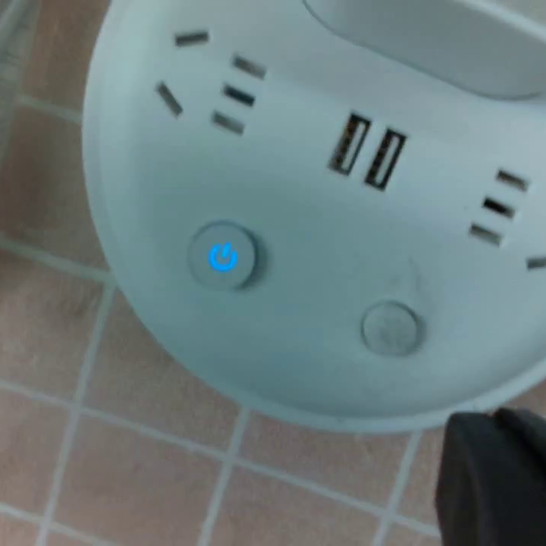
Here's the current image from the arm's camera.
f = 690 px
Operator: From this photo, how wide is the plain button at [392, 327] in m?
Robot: Looks like 0.015 m.
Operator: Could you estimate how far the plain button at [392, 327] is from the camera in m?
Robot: 0.163 m, roughly.
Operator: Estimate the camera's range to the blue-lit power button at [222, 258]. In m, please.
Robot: Somewhere near 0.163 m.
